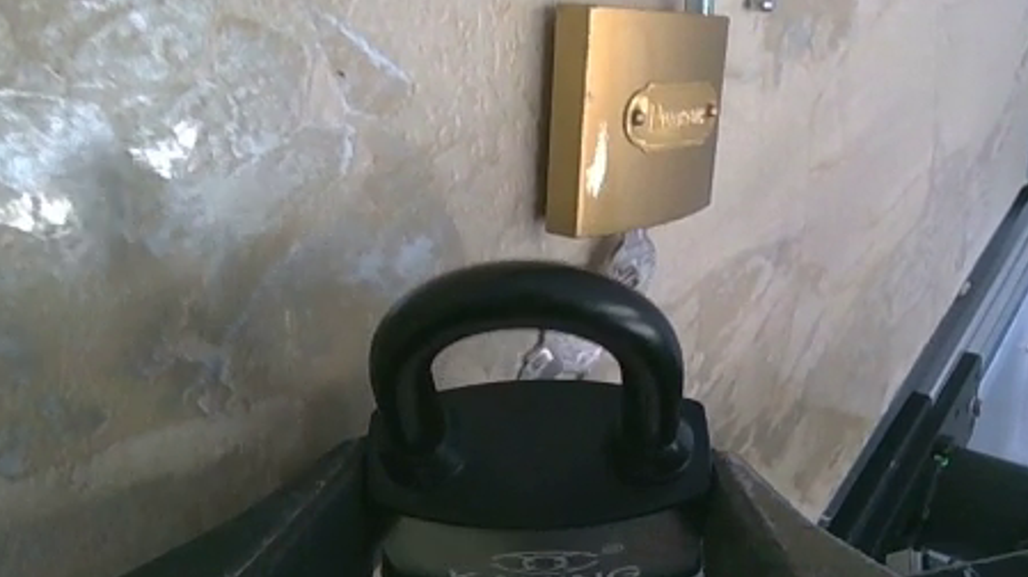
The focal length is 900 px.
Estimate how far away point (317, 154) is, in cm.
13.9
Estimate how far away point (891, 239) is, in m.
0.398
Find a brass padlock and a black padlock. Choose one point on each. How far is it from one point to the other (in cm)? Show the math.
Brass padlock: pixel (635, 72), depth ≈ 17.8 cm
Black padlock: pixel (539, 500), depth ≈ 12.8 cm
Offset in the image plane ≈ 7.7 cm
Depth offset = 17.8 − 12.8 = 5.0 cm
Total distance = √(offset in the image plane² + depth offset²) = √(7.7² + 5.0²) = 9.2 cm
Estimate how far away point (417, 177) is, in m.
0.157
